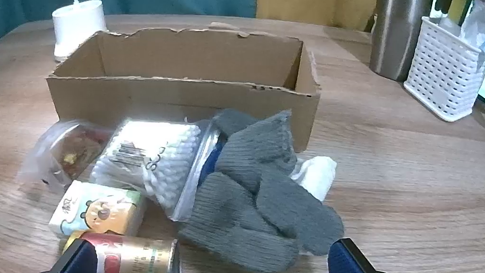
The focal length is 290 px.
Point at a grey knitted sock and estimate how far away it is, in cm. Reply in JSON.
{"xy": [286, 204], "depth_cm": 17.4}
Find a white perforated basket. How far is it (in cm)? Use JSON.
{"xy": [447, 71], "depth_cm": 27.9}
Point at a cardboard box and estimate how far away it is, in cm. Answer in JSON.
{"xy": [191, 81], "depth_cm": 22.5}
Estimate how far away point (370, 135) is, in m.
0.290
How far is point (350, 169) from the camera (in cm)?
25.6
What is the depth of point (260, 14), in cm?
55.6
